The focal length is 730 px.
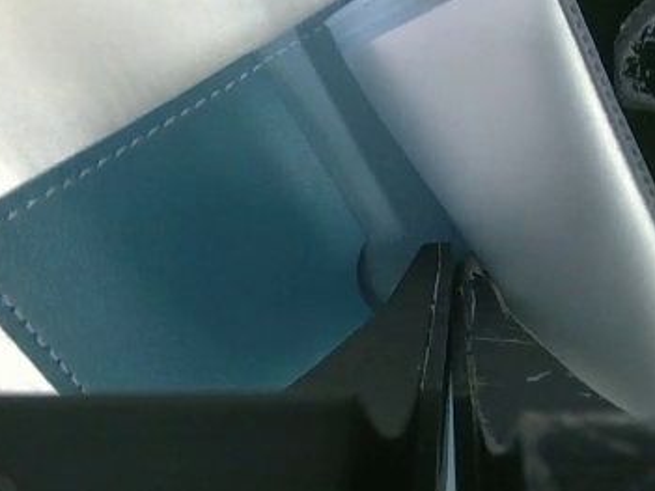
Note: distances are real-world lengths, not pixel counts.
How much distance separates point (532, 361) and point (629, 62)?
5.5cm

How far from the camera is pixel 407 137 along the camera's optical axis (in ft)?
0.43

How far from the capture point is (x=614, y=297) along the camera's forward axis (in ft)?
0.41

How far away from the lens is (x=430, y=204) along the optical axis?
137 millimetres

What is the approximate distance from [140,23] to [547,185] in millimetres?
82

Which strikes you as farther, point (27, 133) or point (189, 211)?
point (27, 133)

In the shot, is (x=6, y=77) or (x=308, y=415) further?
(x=6, y=77)

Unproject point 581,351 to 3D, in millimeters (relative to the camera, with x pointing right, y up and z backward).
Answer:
(45, -19, -127)

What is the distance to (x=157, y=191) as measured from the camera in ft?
0.41

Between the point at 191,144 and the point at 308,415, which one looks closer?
the point at 308,415

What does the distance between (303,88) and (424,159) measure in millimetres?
26

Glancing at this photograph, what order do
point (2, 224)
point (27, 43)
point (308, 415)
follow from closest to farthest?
point (308, 415) < point (2, 224) < point (27, 43)

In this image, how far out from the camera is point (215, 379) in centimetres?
13.4

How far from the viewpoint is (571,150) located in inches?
4.65

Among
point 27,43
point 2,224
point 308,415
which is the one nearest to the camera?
point 308,415

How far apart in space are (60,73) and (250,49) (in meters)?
0.04

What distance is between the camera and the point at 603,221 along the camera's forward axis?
0.12 m

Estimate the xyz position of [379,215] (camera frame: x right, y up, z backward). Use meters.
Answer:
(0.010, 0.006, -0.139)

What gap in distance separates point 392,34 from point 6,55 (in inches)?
2.90

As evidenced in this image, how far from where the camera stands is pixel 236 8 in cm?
14.0

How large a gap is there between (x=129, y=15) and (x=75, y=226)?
4.5 cm

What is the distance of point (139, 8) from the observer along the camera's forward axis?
0.462 ft

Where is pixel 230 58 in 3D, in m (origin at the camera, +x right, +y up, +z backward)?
(-0.019, 0.036, -0.143)
